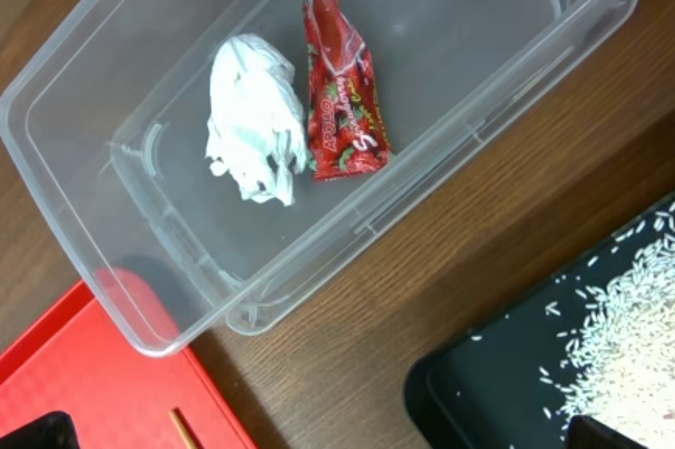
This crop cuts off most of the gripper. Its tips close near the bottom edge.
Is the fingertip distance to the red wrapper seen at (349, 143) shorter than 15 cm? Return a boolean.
False
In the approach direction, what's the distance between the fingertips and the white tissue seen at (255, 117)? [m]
0.254 m.
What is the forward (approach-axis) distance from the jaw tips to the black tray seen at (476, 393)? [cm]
17.1 cm.
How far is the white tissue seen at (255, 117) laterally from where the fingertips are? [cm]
4.2 cm left.
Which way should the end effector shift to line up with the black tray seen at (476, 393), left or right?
Right.
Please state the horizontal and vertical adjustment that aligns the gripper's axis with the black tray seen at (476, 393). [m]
0.095 m right and 0.133 m down.
